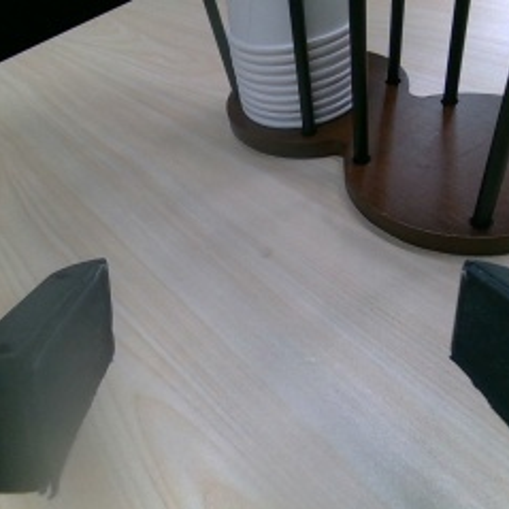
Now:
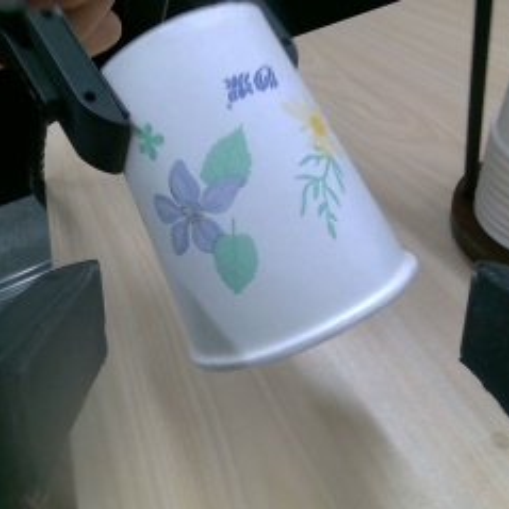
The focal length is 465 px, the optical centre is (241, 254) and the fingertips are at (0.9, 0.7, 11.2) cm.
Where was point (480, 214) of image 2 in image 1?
[243, 105]
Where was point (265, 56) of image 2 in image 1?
out of view
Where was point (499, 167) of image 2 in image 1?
[237, 57]
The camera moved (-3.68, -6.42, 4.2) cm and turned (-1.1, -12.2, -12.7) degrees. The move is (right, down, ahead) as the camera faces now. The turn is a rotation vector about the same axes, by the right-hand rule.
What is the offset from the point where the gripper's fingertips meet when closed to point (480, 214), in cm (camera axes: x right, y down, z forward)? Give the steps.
In image 1: (243, 105)
Lens distortion: small
Corrected for the turn = (243, 105) rotated by (1.1, 12.2, 12.7) degrees = (379, 106)
Shift in y = 106 - 214 = -108 px
Pixels from centre = 106 - 254 = -148 px
Depth = (focal length × move down - pixels from centre × move ahead) / shift = (465 × (-6.42) - (-148) × 4.2) / (-108) = (-2985.3 - (-621.6)) / (-108) = -2363.7 / (-108) = 21.9 cm
Right of the camera = (x - centre x) × depth / focal length = (480 - 241) × 21.9 / 465 = 11.3 cm
Down from the camera = (y - centre y) × depth / focal length = (214 - 254) × 21.9 / 465 = -1.9 cm
From the fingertips = (right, down, depth) - fingertips = (11.3, -1.9, 21.9) - (0.9, 0.7, 11.2) = (10.4, -2.6, 10.7) cm
If I closed now, would that point be between the fingertips? no
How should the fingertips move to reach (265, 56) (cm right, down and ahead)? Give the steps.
In image 1: out of view, so can't triangulate
Estimated depth ≈ 11.8 cm
Right of the camera = (x - centre x) × depth / focal length = (265 - 241) × 11.8 / 465 = 0.6 cm
Down from the camera = (y - centre y) × depth / focal length = (56 - 254) × 11.8 / 465 = -5.0 cm
From the fingertips = (right, down, depth) - fingertips = (0.6, -5.0, 11.8) - (0.9, 0.7, 11.2) = (-0.3, -5.7, 0.6) cm
If I closed now, would that point be between the fingertips? no
